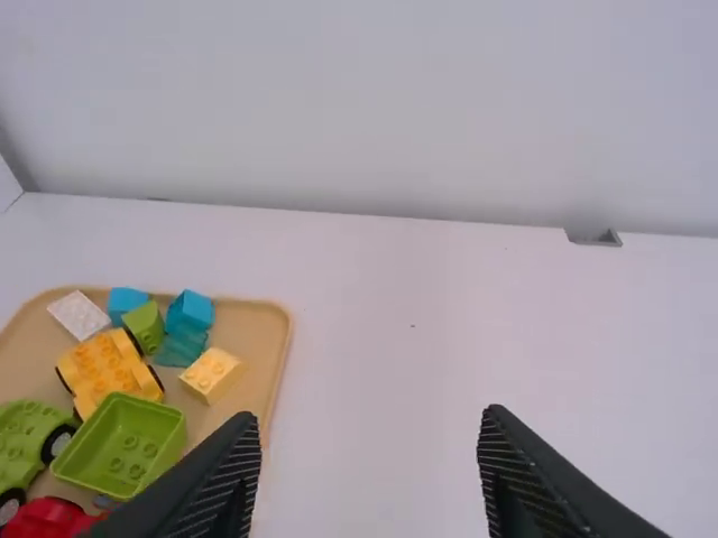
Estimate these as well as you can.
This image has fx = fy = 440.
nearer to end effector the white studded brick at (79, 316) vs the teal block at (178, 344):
The teal block
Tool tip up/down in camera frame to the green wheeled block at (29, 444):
Down
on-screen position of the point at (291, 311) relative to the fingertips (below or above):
Above
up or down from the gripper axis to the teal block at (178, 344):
Down
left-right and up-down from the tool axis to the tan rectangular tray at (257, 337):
Left by 10.6 centimeters, down by 16.5 centimeters
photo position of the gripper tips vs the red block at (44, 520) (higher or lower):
Higher
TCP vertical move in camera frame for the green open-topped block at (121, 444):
Down
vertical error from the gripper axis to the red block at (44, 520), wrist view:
Down by 18.7 centimeters
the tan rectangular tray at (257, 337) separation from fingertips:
33.9 centimeters
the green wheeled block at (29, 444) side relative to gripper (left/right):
Left
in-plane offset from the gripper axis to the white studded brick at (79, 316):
Left by 27.5 centimeters, down by 14.6 centimeters
